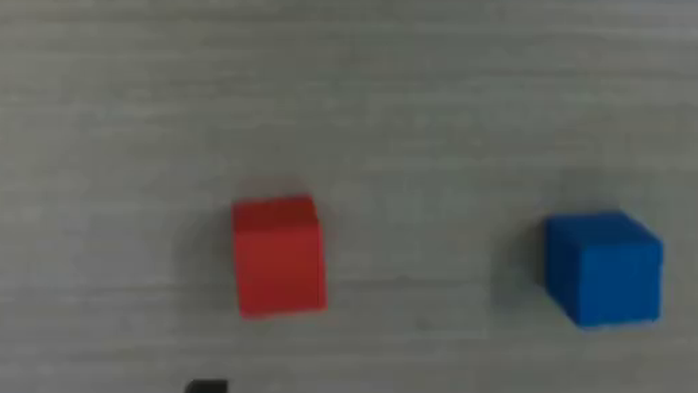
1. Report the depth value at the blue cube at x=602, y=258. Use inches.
9.4
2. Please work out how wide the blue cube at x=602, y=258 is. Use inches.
1.3
